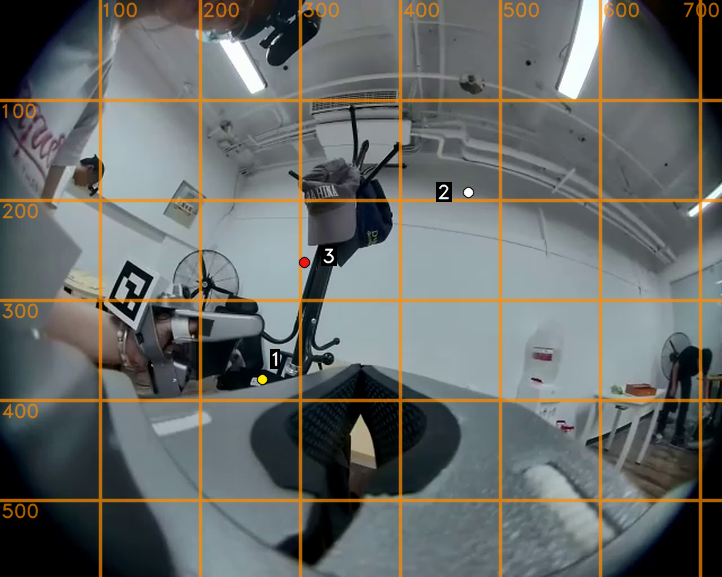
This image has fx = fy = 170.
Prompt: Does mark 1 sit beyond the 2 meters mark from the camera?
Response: no

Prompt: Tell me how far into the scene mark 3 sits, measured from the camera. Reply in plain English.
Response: From the viewpoint of this photo, mark 3 is 1.71 meters away.

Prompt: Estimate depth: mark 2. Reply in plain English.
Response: Along the camera's viewing axis, mark 2 is 1.55 meters out.

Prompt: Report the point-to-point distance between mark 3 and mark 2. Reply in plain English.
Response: Measured in 3D, the distance from mark 3 to mark 2 is 1.93 meters.

